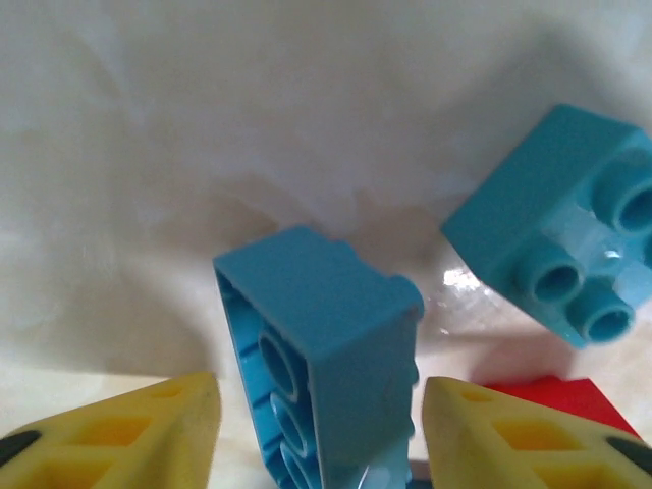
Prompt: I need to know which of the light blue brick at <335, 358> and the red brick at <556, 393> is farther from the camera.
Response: the red brick

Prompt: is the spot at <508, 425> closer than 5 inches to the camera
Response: yes

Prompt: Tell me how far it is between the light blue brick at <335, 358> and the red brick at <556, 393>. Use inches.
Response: approximately 3.1 inches

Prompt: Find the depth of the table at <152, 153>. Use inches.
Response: approximately 2.8 inches

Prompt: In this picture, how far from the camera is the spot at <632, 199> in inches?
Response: approximately 2.5 inches

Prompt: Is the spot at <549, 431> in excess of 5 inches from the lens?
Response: no

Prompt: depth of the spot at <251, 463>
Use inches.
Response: approximately 4.7 inches

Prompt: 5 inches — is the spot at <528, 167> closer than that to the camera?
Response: yes

